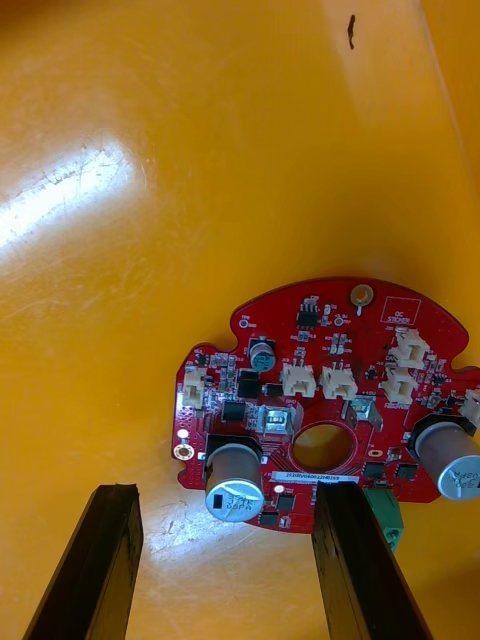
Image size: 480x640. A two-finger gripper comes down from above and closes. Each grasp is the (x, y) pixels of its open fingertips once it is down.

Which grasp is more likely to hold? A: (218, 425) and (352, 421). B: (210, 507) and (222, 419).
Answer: B

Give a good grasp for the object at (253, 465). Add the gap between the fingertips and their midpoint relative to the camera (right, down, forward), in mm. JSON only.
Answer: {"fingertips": [[167, 470], [296, 463]], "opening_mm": 38, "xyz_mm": [0, 46, 115]}

